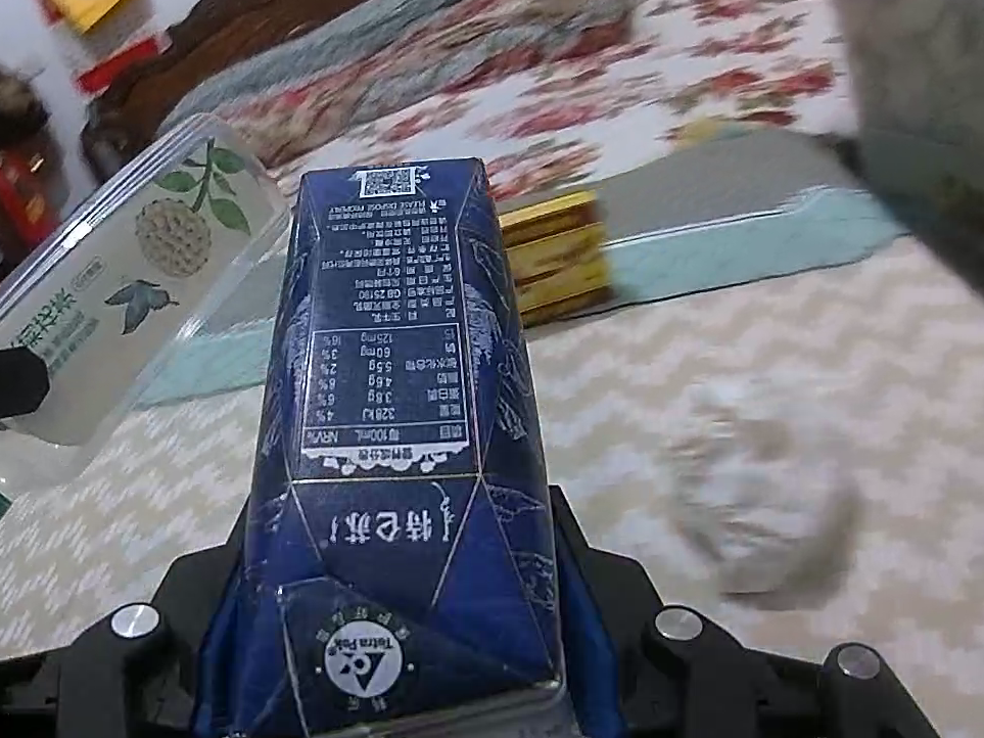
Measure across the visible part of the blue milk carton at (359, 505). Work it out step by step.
Real size ≈ 4.4 cm
Opposite edges: (247, 522), (544, 479)
Size in the image = √((544 − 247)² + (522 − 479)²) = 300 px
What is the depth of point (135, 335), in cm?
18.6
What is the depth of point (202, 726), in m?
0.063
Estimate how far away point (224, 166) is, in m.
0.210
